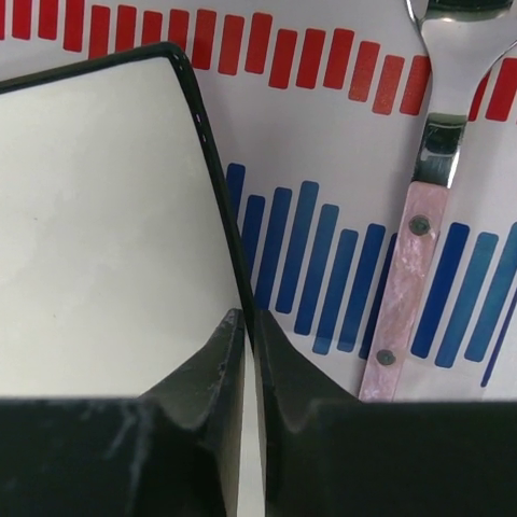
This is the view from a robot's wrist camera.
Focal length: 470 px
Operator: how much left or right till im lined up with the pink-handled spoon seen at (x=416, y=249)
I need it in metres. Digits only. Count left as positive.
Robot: -0.056
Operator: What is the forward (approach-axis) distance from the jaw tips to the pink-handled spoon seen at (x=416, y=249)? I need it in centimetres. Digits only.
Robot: 2.2
